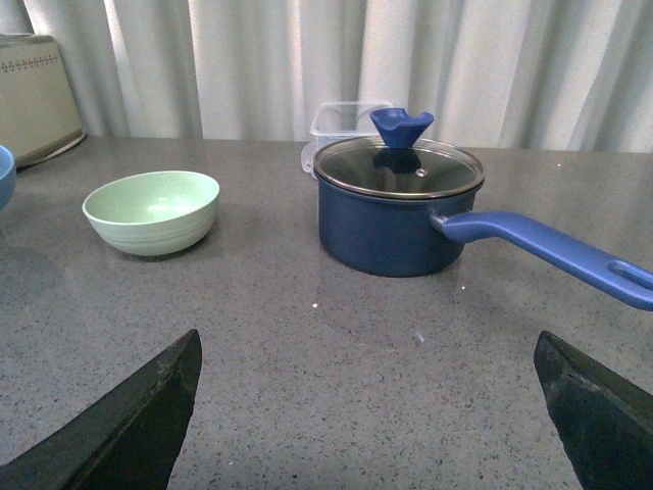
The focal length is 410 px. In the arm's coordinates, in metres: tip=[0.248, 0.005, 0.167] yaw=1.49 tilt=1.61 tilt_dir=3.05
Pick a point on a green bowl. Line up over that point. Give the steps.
Green bowl: pixel (151, 211)
Where the gripper would land: below the image
Error right in the image ≈ -0.215 m
Error up in the image ≈ 0.361 m
Image right, in the arm's axes = (cos(yaw), sin(yaw)) = (cos(1.49), sin(1.49)) = (0.081, 0.997)
Image up, in the arm's axes = (-sin(yaw), cos(yaw)) = (-0.997, 0.081)
Move = error right × image right + error up × image up = -0.215 × (0.081, 0.997) + 0.361 × (-0.997, 0.081) = (-0.377, -0.185) m
Target = tip + move = (0.248, 0.005) + (-0.377, -0.185) = (-0.129, -0.180) m
Distance to move = √((-0.377)² + (-0.185)²) = 0.420 m
Already lined up (within 0.02 m)? 0.420 ≥ 0.02, so no
